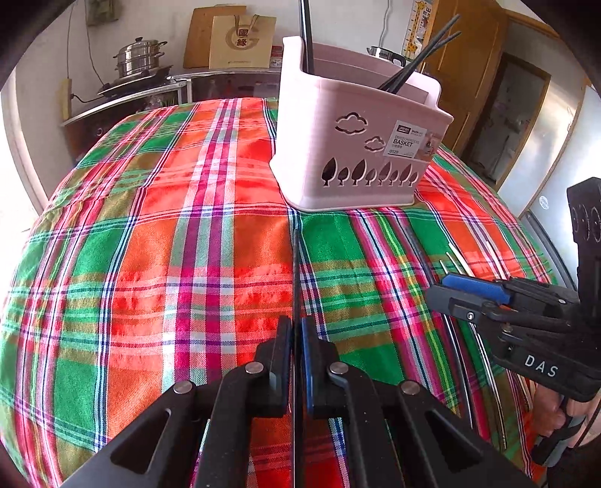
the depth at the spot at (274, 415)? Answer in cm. about 6.6 cm
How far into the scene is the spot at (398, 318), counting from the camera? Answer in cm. about 14.0 cm
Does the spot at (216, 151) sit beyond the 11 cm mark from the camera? yep
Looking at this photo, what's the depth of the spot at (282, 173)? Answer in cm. about 20.3 cm
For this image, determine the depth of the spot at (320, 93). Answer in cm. about 11.5 cm
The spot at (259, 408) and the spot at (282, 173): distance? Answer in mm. about 190 mm
